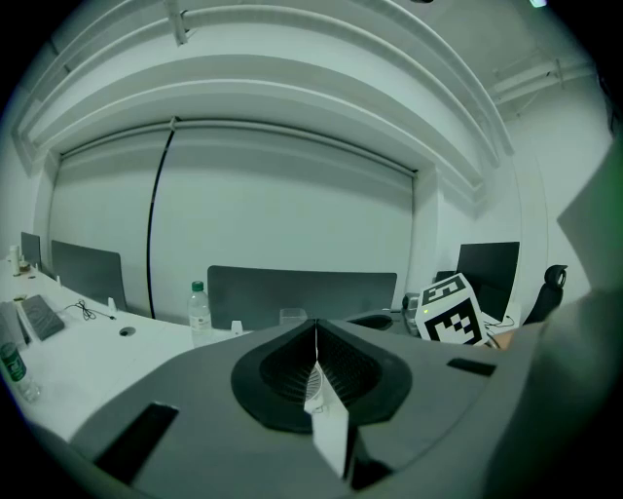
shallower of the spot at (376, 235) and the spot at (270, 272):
the spot at (270, 272)
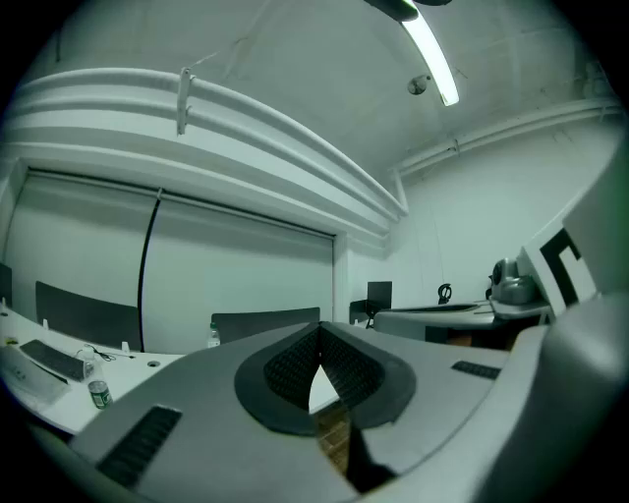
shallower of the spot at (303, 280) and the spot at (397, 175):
the spot at (303, 280)
